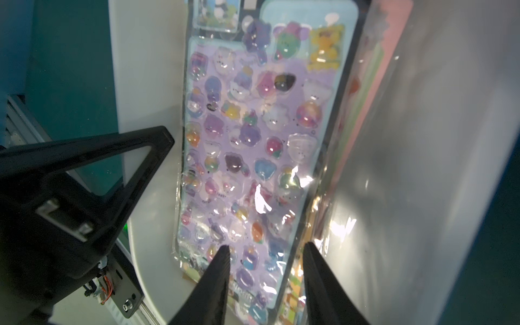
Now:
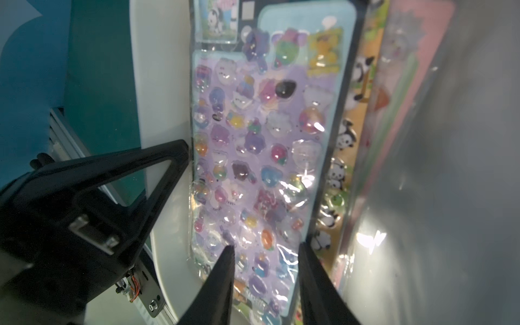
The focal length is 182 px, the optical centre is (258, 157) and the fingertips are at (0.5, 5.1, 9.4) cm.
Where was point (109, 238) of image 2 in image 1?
[82, 225]
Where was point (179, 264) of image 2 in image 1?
[161, 257]
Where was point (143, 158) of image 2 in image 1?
[120, 142]
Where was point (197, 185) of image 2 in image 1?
[186, 177]
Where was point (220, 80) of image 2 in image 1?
[217, 69]
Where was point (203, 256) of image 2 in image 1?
[189, 249]
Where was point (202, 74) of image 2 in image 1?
[198, 61]
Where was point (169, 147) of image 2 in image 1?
[149, 133]
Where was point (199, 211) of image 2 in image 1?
[187, 203]
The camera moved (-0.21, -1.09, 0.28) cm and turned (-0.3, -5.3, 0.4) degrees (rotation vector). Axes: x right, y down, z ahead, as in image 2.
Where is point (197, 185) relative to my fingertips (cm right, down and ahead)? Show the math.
Same point in image 1: (186, 177)
Lens distortion: small
Corrected for the turn = (186, 177) rotated by (0.3, 5.3, -0.4) degrees = (205, 176)
Parallax in y = 176 - 185 = -9 px, too small to triangulate
Depth by eye ≈ 14.0 cm
Right of the camera = (x - centre x) * depth / focal length = (197 - 258) * 14.0 / 182 = -4.7 cm
Down from the camera = (y - centre y) * depth / focal length = (185 - 157) * 14.0 / 182 = 2.2 cm
From the fingertips = (right, down, depth) - fingertips = (-4.7, 2.2, 14.0) - (0.5, 5.1, 9.4) = (-5.2, -2.9, 4.6) cm
Would closing now pinch that exact spot? no
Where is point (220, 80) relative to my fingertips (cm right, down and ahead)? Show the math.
Same point in image 1: (217, 69)
Lens distortion: small, but non-square pixels can throw off triangulation
Depth by eye ≈ 11.0 cm
Right of the camera ≈ -2.3 cm
Down from the camera ≈ -4.3 cm
From the fingertips = (right, down, depth) - fingertips = (-2.3, -4.3, 11.0) - (0.5, 5.1, 9.4) = (-2.8, -9.4, 1.6) cm
Would closing now pinch that exact spot? no
